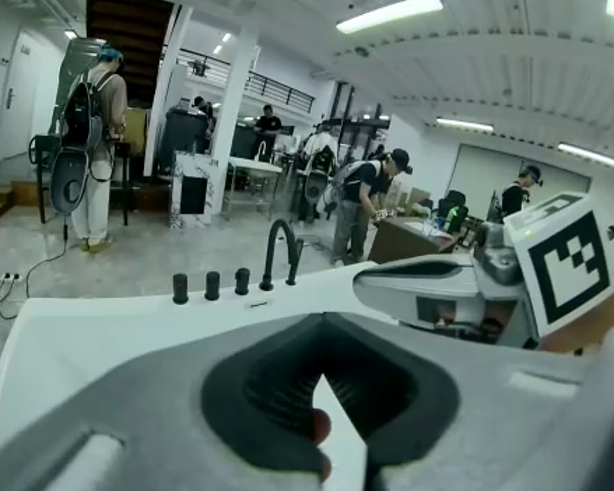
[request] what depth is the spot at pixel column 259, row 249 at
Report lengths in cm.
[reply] 232
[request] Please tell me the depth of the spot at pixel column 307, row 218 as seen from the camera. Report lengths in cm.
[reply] 336
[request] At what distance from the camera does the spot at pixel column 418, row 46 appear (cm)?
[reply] 166
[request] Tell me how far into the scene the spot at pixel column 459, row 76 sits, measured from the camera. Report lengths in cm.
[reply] 201
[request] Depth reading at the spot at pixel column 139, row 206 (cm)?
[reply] 225
